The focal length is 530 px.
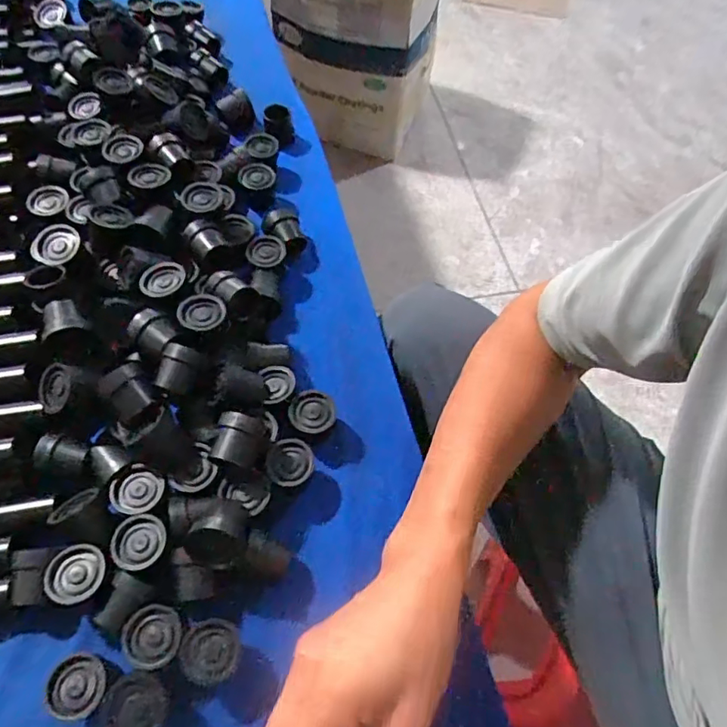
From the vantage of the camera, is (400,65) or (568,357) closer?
(568,357)

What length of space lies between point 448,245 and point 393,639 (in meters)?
1.27

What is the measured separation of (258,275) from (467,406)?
8.37 inches

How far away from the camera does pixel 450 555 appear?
0.32 meters

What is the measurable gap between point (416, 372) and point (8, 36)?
56.0 cm

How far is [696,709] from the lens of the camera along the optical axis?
0.36 meters

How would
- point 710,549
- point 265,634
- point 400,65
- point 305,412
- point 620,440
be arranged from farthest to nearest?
1. point 400,65
2. point 620,440
3. point 305,412
4. point 265,634
5. point 710,549

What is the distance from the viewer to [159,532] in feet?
1.17

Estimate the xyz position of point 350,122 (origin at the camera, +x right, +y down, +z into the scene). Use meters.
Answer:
(-0.036, -0.664, 1.470)

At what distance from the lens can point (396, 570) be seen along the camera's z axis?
0.33m

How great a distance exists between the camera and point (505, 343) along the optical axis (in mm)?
401

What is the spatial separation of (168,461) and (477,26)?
2.04m

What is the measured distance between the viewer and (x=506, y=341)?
401 millimetres

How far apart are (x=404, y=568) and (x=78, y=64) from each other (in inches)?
22.81

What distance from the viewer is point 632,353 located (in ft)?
1.08

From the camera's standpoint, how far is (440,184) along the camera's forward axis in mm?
1557

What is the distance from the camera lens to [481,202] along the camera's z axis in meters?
1.53

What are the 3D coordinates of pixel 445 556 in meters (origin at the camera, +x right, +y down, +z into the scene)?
(0.049, 0.115, 0.319)

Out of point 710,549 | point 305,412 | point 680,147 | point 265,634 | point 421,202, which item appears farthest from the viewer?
point 680,147

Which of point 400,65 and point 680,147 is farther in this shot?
point 680,147

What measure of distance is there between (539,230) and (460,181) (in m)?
0.28

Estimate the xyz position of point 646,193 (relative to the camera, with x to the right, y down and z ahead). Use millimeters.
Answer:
(872, -525, 1646)

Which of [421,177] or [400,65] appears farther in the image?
[421,177]
